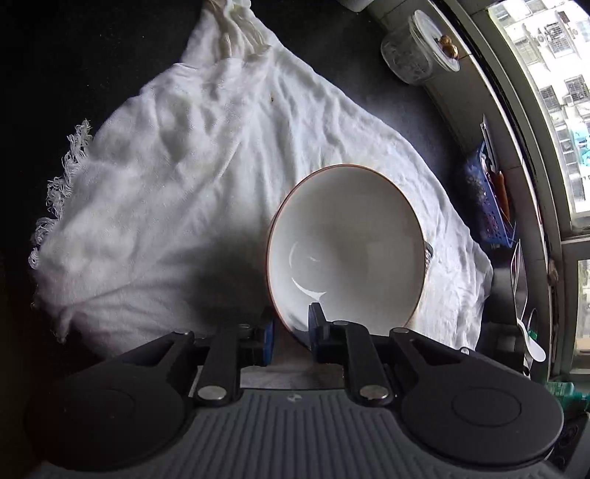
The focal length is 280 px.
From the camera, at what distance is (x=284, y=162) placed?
0.21 meters

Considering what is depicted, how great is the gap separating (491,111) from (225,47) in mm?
400

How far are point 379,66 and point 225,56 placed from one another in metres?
0.23

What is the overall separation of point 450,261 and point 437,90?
0.924ft

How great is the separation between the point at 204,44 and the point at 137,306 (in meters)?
0.21

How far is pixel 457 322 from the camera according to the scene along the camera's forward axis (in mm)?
319

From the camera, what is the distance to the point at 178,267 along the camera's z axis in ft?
0.53

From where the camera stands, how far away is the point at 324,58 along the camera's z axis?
251 mm

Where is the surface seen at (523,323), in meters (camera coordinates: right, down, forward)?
(0.449, 0.152, 0.379)

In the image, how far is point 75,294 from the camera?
12.2 centimetres

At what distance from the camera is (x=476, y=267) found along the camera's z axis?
355mm

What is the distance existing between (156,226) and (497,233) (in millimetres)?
448

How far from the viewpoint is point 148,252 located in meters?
0.15

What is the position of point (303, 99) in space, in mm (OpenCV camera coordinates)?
(10, -132, 225)

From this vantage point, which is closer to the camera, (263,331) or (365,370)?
(365,370)

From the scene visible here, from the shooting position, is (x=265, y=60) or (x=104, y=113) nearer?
(x=104, y=113)

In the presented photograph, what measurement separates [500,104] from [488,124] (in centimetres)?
5.2

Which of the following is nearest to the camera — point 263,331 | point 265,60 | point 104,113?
point 263,331

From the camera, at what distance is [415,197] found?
0.29 meters

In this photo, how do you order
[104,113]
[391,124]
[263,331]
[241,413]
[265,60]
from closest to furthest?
[241,413] < [263,331] < [104,113] < [265,60] < [391,124]

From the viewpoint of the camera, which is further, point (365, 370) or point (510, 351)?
point (510, 351)

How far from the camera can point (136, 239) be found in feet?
0.48

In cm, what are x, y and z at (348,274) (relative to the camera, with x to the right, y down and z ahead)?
(3.9, 2.0, 18.9)
